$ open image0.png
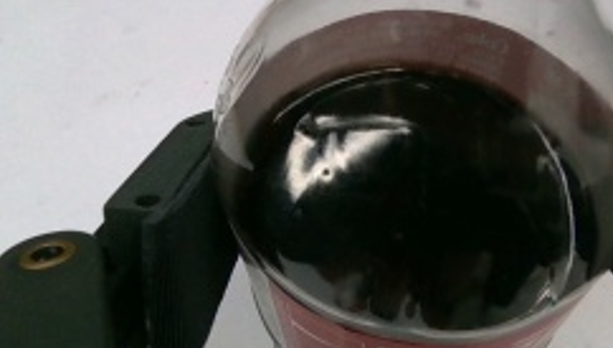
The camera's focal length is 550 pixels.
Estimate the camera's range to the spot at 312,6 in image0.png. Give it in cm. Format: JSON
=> {"value_cm": 6.7}
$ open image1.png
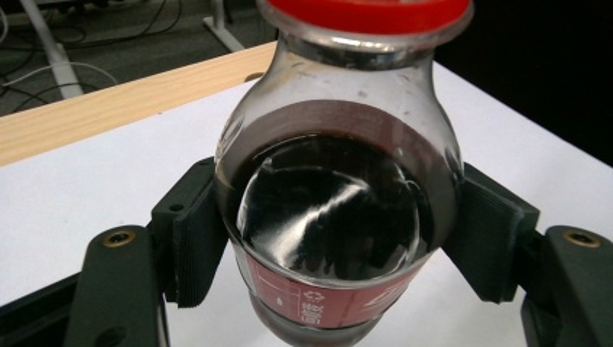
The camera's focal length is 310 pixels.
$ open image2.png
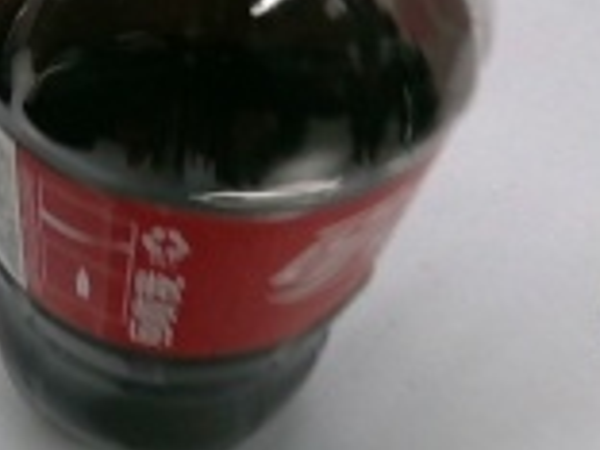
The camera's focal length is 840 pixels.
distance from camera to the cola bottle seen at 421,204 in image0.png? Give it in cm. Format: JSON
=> {"value_cm": 6.4}
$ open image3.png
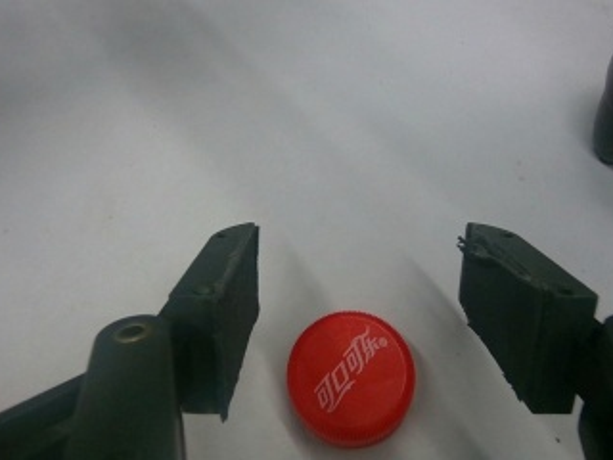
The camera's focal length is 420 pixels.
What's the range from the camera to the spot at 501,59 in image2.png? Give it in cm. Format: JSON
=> {"value_cm": 24.4}
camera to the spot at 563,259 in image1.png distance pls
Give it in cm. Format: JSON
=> {"value_cm": 6.1}
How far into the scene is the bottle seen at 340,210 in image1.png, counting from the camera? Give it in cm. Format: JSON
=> {"value_cm": 6.8}
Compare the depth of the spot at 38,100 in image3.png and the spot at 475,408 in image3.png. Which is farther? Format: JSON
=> {"value": "spot at 38,100 in image3.png"}
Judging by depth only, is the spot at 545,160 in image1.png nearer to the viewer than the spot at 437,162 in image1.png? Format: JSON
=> {"value": false}
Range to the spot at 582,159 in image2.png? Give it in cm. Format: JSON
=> {"value_cm": 23.0}
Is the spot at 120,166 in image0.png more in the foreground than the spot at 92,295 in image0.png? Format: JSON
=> {"value": false}
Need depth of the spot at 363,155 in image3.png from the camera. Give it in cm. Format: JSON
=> {"value_cm": 14.1}
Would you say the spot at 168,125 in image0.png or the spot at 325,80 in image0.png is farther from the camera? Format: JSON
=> {"value": "spot at 168,125 in image0.png"}
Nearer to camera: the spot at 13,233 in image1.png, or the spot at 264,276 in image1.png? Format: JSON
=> {"value": "spot at 264,276 in image1.png"}
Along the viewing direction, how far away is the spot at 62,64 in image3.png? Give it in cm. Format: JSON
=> {"value_cm": 18.9}
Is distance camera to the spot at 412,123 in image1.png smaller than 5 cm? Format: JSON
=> {"value": false}
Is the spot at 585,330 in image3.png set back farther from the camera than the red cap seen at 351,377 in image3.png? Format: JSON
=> {"value": false}
